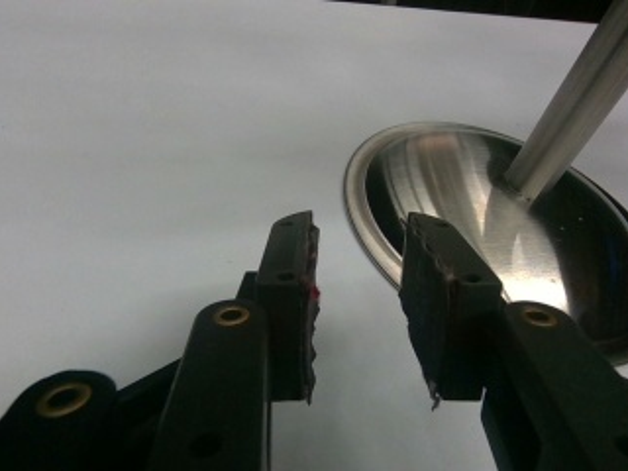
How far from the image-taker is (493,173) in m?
0.206

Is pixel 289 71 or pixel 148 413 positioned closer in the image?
pixel 148 413

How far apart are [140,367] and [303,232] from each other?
67 millimetres

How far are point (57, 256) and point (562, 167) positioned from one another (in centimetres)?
18.2

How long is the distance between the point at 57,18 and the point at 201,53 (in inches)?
3.37

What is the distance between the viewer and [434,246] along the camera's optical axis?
0.261 feet

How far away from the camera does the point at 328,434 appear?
11.4 centimetres

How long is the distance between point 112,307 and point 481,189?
0.161 m

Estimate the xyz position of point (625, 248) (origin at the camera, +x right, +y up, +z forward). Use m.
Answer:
(0.138, -0.006, 0.185)

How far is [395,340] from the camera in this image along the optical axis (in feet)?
0.455

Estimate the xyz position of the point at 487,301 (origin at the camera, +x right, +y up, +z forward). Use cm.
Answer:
(2.6, -1.0, 6.4)

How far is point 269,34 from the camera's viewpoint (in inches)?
11.31

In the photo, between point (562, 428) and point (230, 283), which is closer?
point (562, 428)

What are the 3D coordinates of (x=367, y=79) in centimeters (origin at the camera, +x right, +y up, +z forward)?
(3.4, 9.8, 26.8)

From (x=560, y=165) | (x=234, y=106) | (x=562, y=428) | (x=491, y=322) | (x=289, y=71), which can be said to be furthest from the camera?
(x=289, y=71)

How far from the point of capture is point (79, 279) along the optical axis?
0.441 feet

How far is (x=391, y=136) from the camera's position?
21.6 centimetres

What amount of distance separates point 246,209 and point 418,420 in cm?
9.8

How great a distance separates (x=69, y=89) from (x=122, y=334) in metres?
0.141

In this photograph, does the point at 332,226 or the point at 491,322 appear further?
the point at 332,226

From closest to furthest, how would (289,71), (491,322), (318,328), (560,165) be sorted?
(491,322)
(318,328)
(560,165)
(289,71)

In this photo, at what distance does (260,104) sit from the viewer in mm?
223

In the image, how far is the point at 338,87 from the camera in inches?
9.94
